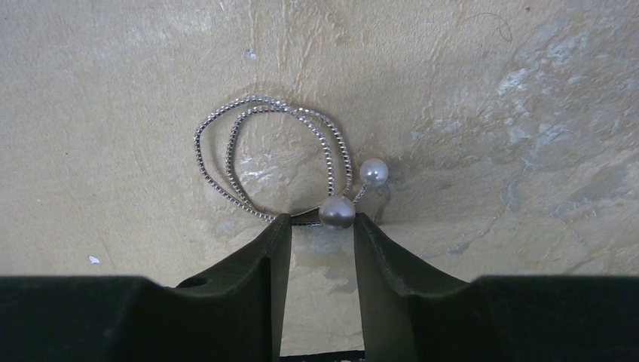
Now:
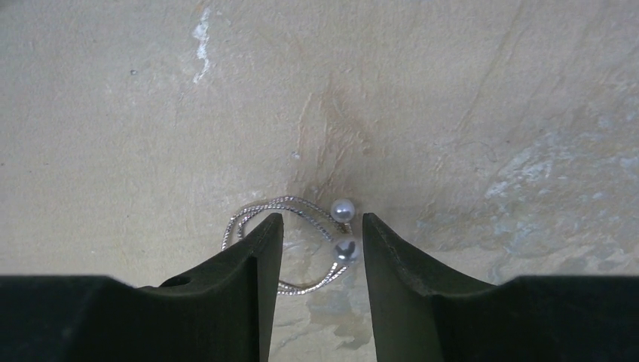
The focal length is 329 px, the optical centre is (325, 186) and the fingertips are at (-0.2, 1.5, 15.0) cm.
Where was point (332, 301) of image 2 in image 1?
[319, 239]
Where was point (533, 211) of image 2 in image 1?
[560, 108]
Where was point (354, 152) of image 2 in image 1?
[324, 43]
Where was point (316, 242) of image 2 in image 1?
[291, 167]
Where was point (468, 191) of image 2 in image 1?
[475, 86]
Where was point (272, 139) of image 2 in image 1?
[219, 35]
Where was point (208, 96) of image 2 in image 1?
out of view
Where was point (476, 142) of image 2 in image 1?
[484, 14]
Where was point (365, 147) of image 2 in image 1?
[338, 34]
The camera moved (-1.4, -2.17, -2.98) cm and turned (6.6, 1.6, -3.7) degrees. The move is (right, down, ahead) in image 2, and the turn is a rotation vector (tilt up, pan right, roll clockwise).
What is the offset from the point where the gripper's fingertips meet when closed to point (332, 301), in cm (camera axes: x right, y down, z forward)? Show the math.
Same point in image 1: (319, 239)
Lens distortion: small
Corrected for the turn = (319, 239) rotated by (-6.6, -1.6, 3.7) degrees = (305, 278)
Parallax in x = 305 − 332 = -27 px
Pixels from centre = 305 − 325 = -20 px
Depth = (focal length × move right − pixels from centre × move ahead) ÷ parallax = (329 × (-1.4) − (-20) × (-2.98)) ÷ (-27) = (-460.6 − 59.6) ÷ (-27) = -520.2 ÷ (-27) = 19.3 cm
Right of the camera = (x − centre x) × depth ÷ focal length = (332 − 325) × 19.3 ÷ 329 = 0.4 cm
Down from the camera = (y − centre y) × depth ÷ focal length = (301 − 186) × 19.3 ÷ 329 = 6.7 cm
From the fingertips = (right, down, depth) − fingertips = (0.4, 6.7, 19.3) − (-0.2, 1.5, 15.0) = (0.6, 5.2, 4.3) cm
Between the fingers? no
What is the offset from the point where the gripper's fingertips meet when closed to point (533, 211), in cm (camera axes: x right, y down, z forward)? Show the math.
Same point in image 1: (560, 108)
Lens distortion: small
Corrected for the turn = (560, 108) rotated by (-6.6, -1.6, 3.7) degrees = (546, 163)
Parallax in y = 163 − 211 = -48 px
Pixels from centre = 163 − 186 = -23 px
Depth = (focal length × move down − pixels from centre × move ahead) ÷ parallax = (329 × (-2.17) − (-23) × (-2.98)) ÷ (-48) = (-713.93 − 68.54) ÷ (-48) = -782.47 ÷ (-48) = 16.3 cm
Right of the camera = (x − centre x) × depth ÷ focal length = (533 − 325) × 16.3 ÷ 329 = 10.3 cm
Down from the camera = (y − centre y) × depth ÷ focal length = (211 − 186) × 16.3 ÷ 329 = 1.2 cm
From the fingertips = (right, down, depth) − fingertips = (10.3, 1.2, 16.3) − (-0.2, 1.5, 15.0) = (10.5, -0.3, 1.3) cm
Between the fingers? no
